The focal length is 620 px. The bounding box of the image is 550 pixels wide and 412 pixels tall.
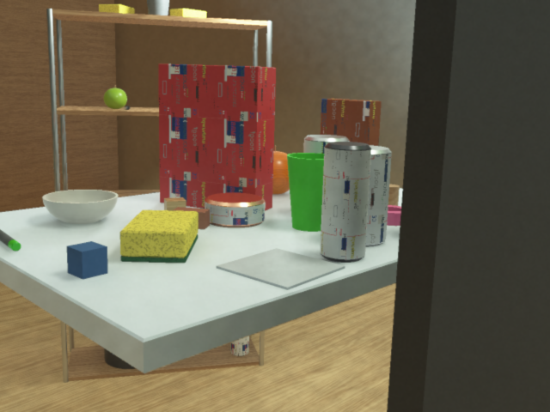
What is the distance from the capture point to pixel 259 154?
92.5 cm

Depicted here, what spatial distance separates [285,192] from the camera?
1.125 m

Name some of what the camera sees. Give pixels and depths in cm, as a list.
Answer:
- tile (281, 268): 67.1 cm
- can (235, 209): 84.5 cm
- sponge (159, 237): 68.2 cm
- cup (306, 190): 82.9 cm

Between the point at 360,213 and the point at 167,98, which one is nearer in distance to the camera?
the point at 360,213

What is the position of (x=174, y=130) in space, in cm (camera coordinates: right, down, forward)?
(-15.6, -11.8, 97.0)

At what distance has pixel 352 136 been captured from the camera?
0.996 meters

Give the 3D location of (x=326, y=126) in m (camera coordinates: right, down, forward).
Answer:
(0.085, -0.132, 1.027)

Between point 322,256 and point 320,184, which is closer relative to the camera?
point 322,256

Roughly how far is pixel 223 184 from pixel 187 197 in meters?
0.069

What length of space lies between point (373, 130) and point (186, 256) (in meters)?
0.425

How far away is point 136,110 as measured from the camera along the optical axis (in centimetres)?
198.3

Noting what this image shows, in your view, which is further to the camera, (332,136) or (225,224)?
(332,136)

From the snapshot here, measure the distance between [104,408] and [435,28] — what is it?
1863 millimetres

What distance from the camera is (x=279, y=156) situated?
3.525 ft

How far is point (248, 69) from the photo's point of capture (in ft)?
2.946

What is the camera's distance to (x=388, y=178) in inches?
30.25

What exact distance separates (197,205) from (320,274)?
0.372m

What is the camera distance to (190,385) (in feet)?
6.682
